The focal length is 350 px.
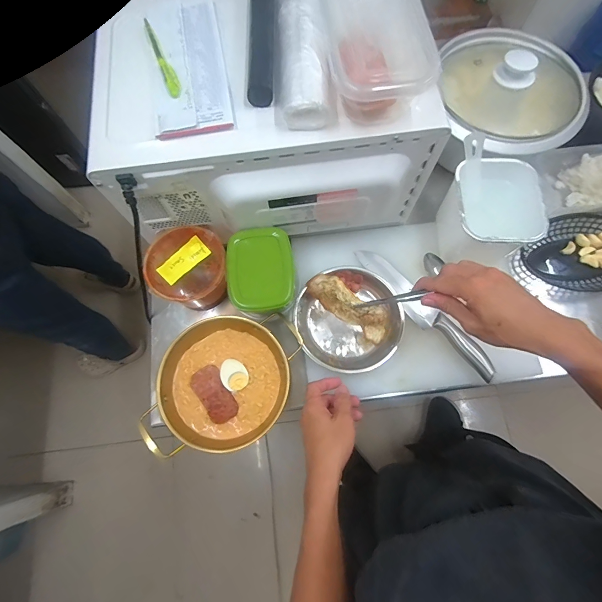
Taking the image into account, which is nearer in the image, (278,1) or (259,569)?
(278,1)

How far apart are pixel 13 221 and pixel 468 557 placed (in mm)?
956

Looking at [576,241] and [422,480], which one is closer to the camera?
[422,480]

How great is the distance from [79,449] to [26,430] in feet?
1.25

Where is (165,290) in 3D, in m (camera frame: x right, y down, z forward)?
(-0.192, -0.014, 0.498)

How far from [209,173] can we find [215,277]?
140mm

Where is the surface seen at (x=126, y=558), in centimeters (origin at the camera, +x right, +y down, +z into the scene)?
(-54.8, 81.0, 110.1)

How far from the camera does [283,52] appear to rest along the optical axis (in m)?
0.39

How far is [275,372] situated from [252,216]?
231mm

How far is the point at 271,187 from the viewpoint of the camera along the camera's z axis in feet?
1.43

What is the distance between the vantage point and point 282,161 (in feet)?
1.36

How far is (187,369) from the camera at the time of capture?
52.9 cm

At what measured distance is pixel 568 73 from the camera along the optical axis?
562 millimetres

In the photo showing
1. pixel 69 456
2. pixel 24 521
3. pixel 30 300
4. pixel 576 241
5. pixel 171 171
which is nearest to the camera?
pixel 171 171

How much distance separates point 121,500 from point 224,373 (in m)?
0.97

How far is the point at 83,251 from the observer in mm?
1090

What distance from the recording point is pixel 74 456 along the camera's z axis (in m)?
1.16

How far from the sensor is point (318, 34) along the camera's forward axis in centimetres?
38.2

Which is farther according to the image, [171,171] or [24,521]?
[24,521]

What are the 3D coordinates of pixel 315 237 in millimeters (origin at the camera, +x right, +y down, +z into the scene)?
(25, -107, 593)

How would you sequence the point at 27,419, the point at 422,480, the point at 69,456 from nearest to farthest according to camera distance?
the point at 422,480, the point at 69,456, the point at 27,419

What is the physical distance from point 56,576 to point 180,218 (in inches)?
49.20

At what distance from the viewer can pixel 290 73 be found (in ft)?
1.23
